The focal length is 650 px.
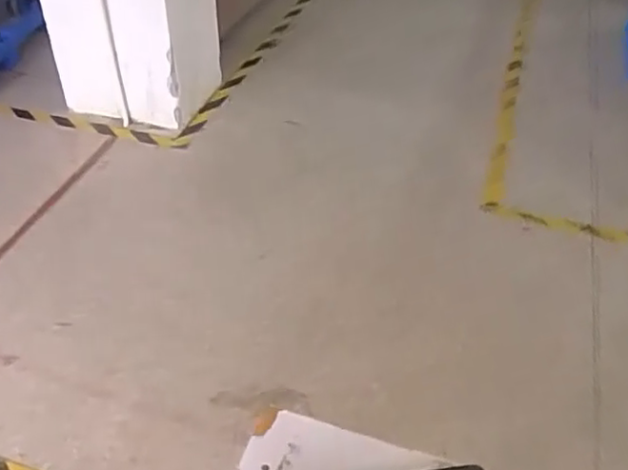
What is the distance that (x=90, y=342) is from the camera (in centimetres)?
179.2

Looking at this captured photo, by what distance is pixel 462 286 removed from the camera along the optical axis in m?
2.194

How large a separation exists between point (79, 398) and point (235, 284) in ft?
1.872

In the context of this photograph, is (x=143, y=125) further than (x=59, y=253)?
Yes

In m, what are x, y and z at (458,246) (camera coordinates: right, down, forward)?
(0.524, 0.042, 2.406)

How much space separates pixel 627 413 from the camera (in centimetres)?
221.3

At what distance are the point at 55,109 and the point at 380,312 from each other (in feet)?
5.477

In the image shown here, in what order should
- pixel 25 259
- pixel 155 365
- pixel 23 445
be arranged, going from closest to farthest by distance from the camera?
pixel 23 445, pixel 155 365, pixel 25 259

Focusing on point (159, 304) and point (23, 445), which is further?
point (159, 304)

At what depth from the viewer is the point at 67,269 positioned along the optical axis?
7.015 feet

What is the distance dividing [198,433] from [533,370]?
34.65 inches

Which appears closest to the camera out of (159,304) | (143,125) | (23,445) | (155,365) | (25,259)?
(23,445)

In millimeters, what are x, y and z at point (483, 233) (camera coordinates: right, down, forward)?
(618, -7, 2425)

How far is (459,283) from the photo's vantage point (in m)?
2.219

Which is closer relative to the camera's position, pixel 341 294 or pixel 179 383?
pixel 179 383

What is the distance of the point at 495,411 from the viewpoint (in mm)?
1597

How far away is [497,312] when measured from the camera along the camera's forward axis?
2042 millimetres

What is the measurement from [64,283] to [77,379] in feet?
1.411

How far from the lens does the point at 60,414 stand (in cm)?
163.6

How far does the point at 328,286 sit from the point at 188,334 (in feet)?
1.515

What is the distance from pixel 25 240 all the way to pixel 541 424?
5.578 ft

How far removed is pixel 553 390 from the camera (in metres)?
1.688

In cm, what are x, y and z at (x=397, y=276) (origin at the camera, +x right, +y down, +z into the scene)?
(28.6, 14.1, 227.4)
